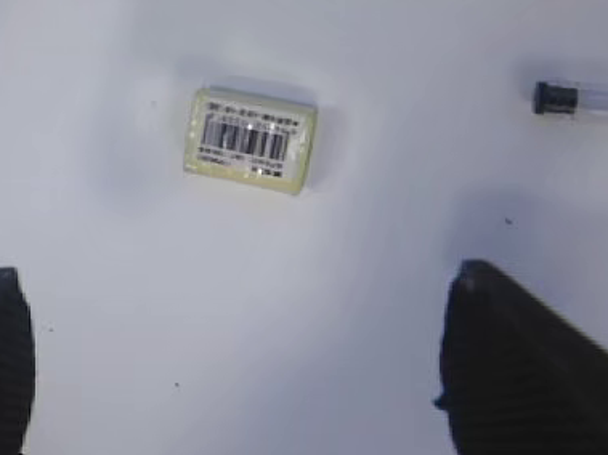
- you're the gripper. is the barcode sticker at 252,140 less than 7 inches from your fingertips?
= Yep.
